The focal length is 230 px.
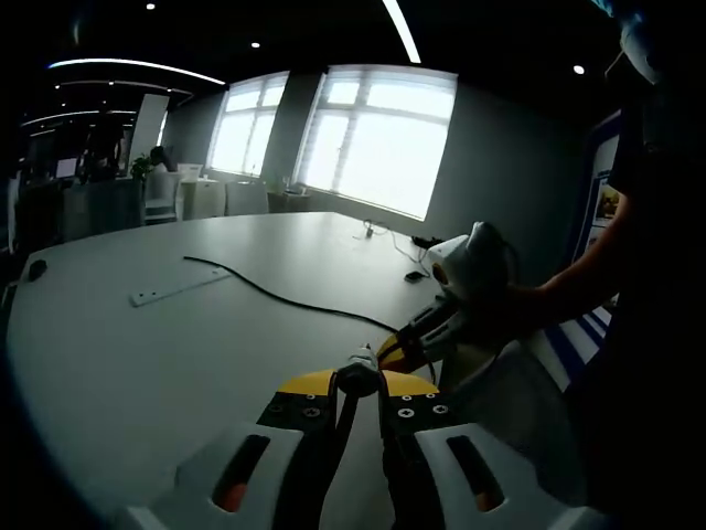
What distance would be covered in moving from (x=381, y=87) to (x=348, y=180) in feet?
4.347

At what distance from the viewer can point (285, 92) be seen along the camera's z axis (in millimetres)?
2823

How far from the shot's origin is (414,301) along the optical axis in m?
0.733

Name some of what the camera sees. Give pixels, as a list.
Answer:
- cable gland [359,368]

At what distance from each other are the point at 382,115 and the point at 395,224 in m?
1.361

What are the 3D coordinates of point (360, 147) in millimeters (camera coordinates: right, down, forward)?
(38, -1440, 2551)

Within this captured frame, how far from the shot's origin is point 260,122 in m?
3.173

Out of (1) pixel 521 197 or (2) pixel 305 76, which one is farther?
(2) pixel 305 76

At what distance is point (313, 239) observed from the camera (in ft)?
3.749

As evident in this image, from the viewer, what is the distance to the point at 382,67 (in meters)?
2.191

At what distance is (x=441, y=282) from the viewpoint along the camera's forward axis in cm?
24.5

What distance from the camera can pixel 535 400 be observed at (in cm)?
20.4

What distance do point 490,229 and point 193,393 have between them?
1.381 ft

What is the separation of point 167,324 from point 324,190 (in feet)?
8.943

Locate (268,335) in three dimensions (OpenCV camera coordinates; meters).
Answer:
(-0.170, 0.131, 0.413)

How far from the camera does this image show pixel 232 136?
353.0 centimetres

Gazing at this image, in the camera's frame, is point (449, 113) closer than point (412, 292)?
No

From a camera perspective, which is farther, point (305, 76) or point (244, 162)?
point (244, 162)
